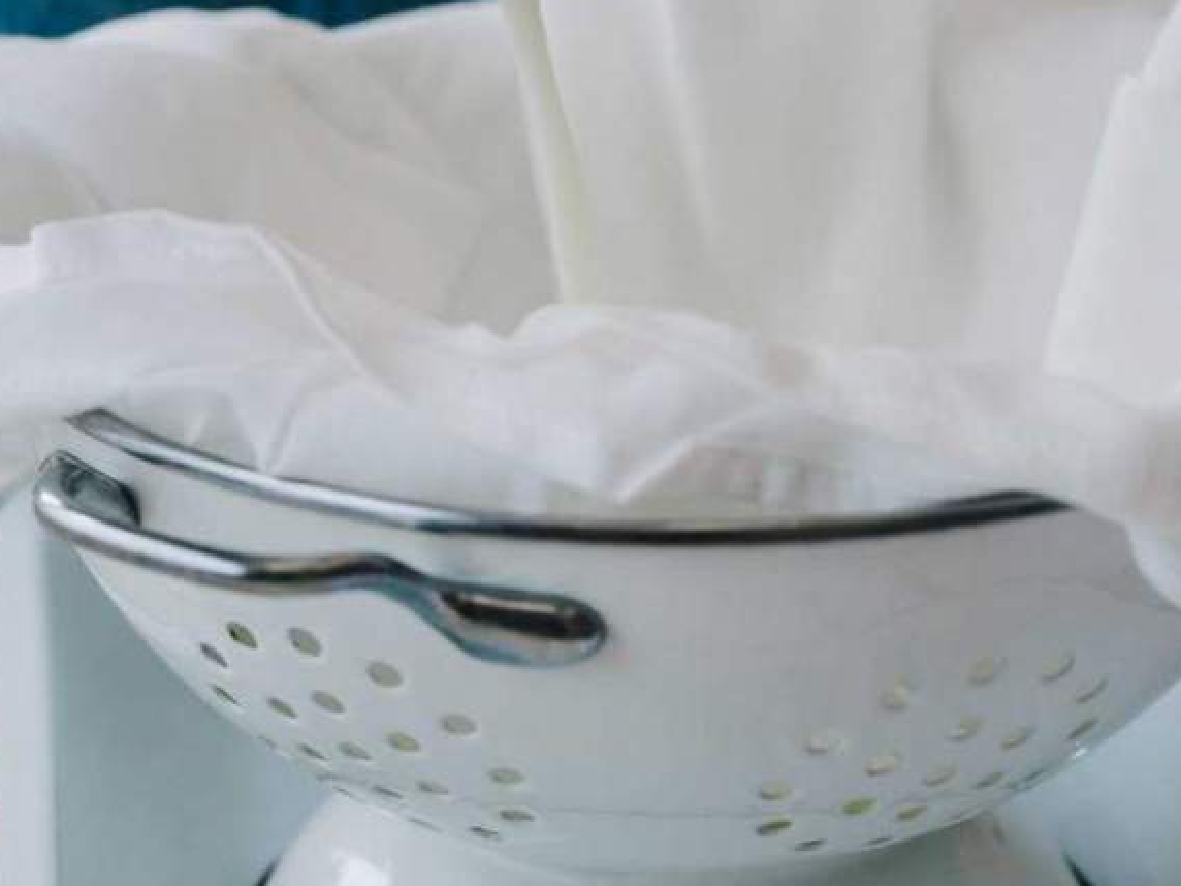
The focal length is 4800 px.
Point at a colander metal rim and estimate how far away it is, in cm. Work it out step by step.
Position in the image: (560, 523)
Edge pixels: (73, 422), (1068, 509)
Size in the image = sqrt((1068 - 73)^2 + (509 - 422)^2) = 999 px
Physical size: about 17.9 cm
Depth = focal length * physical size / size in the image = 4800 * 17.9 / 999 = 86.0 cm
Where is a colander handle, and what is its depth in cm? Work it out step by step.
Position in the image: (273, 573)
Edge pixels: (34, 502), (599, 645)
Size in the image = sqrt((599 - 34)^2 + (645 - 502)^2) = 583 px
Physical size: about 10.5 cm
Depth = focal length * physical size / size in the image = 4800 * 10.5 / 583 = 86.4 cm
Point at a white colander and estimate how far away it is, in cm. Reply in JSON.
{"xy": [643, 787], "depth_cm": 90.1}
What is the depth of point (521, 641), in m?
0.87
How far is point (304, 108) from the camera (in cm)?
109.5
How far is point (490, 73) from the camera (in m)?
1.12
